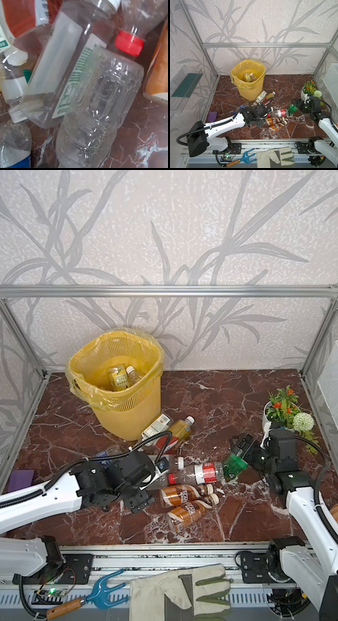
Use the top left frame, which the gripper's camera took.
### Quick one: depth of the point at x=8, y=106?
About 275 millimetres

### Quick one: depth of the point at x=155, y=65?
About 128 millimetres

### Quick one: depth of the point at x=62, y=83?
About 156 millimetres

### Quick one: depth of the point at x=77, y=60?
About 152 millimetres

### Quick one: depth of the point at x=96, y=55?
About 145 millimetres

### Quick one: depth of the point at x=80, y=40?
About 149 millimetres

